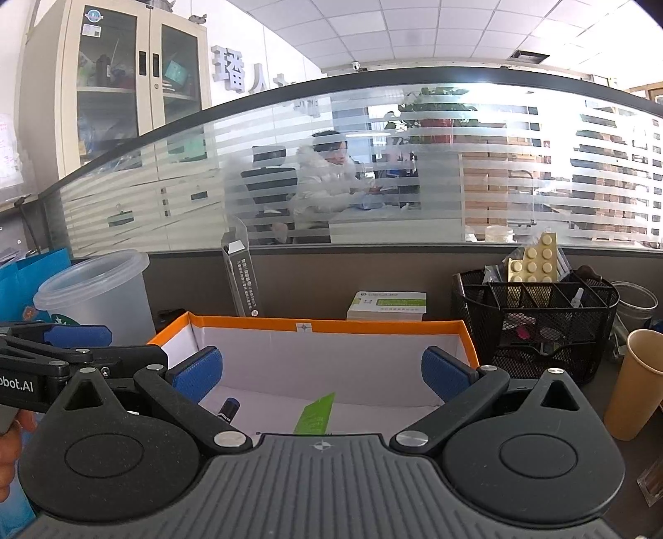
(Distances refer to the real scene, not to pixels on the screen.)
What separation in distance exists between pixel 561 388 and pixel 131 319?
367 millimetres

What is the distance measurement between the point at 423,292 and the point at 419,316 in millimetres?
51

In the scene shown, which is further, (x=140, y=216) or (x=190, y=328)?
(x=140, y=216)

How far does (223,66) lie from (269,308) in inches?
87.59

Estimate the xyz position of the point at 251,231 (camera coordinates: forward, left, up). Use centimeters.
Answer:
(44.2, 9.9, 6.5)

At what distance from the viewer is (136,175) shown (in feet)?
1.574

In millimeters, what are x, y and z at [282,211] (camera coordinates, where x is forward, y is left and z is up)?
(416, 50, 87)

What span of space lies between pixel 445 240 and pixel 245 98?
325 millimetres

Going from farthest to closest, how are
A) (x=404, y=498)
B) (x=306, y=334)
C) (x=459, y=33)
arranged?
(x=459, y=33) → (x=306, y=334) → (x=404, y=498)

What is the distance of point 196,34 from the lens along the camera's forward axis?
1.053 metres

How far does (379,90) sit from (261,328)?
0.986 feet

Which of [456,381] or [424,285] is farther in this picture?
[424,285]

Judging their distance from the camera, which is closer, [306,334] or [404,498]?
[404,498]

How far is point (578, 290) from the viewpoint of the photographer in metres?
0.272

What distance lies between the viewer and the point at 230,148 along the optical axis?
40.5 cm

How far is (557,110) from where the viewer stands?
0.250 meters

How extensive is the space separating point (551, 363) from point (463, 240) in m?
0.184

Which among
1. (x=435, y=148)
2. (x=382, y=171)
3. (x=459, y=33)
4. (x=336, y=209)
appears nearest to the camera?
(x=435, y=148)

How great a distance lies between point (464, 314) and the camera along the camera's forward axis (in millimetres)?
298

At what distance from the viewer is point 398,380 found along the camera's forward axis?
27.2cm

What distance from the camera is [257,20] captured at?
7.394 feet

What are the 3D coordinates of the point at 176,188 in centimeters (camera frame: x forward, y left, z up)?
(46.0, 23.7, 14.4)

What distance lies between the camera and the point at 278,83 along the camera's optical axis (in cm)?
277.5
